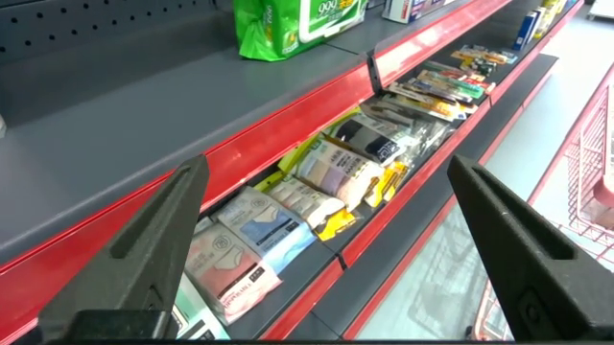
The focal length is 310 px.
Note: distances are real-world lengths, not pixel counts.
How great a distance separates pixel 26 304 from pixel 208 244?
46.3 centimetres

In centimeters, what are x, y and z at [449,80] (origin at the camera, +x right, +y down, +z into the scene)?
(53.2, -37.2, 115.7)

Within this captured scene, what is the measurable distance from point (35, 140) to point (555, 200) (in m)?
1.74

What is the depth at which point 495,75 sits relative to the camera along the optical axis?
120.8 cm

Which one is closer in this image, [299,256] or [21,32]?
[21,32]

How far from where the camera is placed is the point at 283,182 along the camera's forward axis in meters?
0.79

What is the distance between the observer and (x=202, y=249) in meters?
0.64

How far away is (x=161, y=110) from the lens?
0.29 meters

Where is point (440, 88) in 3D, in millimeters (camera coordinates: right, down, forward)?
(485, -333, 1124)

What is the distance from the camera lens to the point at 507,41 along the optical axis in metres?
1.41

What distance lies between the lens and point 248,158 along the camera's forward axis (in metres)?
0.28

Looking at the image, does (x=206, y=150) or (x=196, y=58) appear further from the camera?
(x=196, y=58)

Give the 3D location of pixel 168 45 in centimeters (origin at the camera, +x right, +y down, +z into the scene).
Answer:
(-18.3, -18.1, 41.5)

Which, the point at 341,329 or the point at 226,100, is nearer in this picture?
the point at 226,100

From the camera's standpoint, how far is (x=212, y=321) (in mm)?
522

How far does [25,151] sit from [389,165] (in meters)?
0.67

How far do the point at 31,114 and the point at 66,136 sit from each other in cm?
6.9

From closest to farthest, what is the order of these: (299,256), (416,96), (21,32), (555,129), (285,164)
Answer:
(21,32) → (299,256) → (285,164) → (416,96) → (555,129)

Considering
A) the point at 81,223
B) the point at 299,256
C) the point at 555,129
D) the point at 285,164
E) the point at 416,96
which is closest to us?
the point at 81,223

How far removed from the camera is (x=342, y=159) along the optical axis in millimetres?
771

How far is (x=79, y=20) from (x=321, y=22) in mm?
316

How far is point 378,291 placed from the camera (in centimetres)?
101.7

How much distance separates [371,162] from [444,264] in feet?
2.31
